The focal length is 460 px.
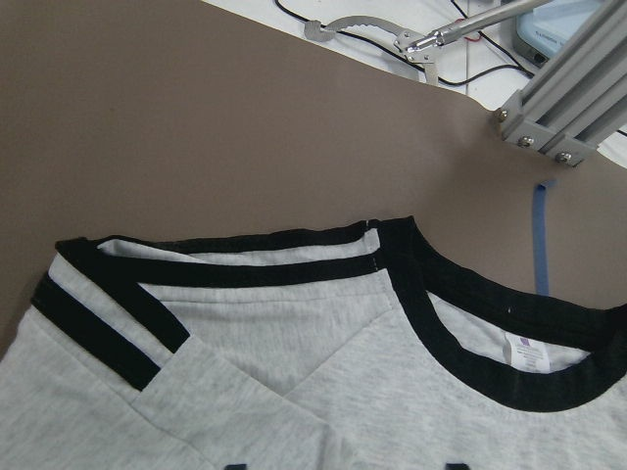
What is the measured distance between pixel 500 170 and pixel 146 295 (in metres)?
0.25

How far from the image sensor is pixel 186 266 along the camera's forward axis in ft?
0.72

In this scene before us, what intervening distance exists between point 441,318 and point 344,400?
0.07 metres

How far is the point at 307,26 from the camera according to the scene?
1.591 feet

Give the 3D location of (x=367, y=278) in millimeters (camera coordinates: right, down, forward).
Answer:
(30, 22, 250)

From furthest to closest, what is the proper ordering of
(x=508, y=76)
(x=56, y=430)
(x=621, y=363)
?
(x=508, y=76), (x=621, y=363), (x=56, y=430)

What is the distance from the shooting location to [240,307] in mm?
222

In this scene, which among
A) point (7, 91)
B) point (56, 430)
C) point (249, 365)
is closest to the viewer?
point (56, 430)

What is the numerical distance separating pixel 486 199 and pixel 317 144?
0.12 m

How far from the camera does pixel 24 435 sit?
17.4 cm

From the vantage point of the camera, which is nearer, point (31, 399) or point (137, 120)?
point (31, 399)

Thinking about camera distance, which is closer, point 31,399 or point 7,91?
point 31,399

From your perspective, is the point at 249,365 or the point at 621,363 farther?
the point at 621,363

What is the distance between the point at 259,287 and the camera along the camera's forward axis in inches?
9.03

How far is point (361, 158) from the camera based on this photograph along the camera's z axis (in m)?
0.29

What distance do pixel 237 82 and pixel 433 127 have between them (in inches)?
5.46

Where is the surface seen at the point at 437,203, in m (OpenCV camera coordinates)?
(0.079, -0.022, 0.292)

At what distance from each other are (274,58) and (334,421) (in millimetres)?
232

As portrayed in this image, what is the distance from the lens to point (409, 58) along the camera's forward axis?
1.631 feet

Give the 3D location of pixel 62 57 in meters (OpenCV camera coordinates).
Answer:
(-0.144, -0.104, 0.260)

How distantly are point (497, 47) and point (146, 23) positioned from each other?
46.6cm

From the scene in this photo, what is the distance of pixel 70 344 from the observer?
192 millimetres

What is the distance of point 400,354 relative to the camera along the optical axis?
0.23m
